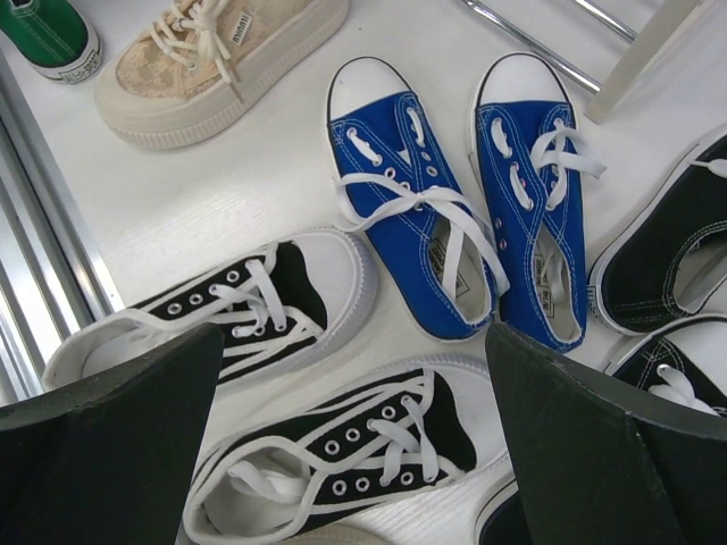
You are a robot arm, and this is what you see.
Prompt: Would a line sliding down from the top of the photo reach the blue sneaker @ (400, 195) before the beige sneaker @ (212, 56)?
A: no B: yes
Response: A

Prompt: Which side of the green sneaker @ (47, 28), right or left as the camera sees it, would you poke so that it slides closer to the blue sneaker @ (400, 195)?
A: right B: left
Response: B

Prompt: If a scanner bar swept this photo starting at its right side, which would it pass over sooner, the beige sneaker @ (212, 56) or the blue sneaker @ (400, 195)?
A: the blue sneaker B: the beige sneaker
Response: A

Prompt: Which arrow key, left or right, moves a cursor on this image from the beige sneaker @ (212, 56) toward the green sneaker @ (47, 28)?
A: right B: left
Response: B

